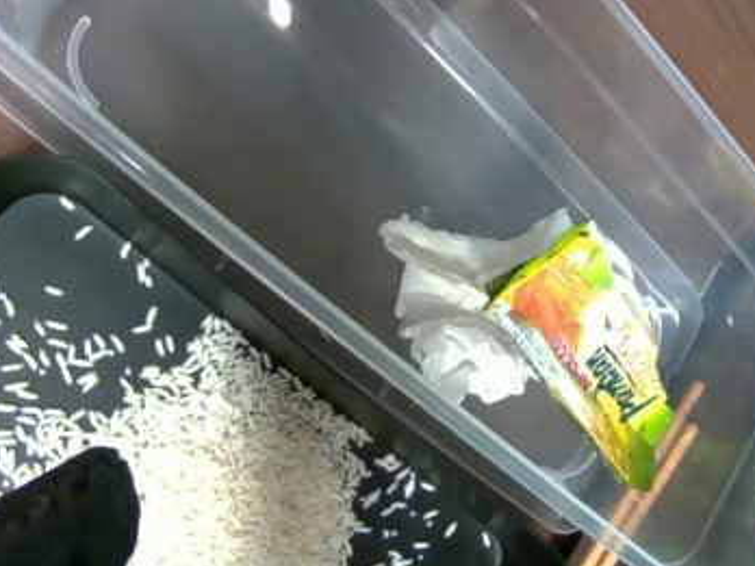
the white tissue @ (x=471, y=365) separation from fingertips = 171 mm
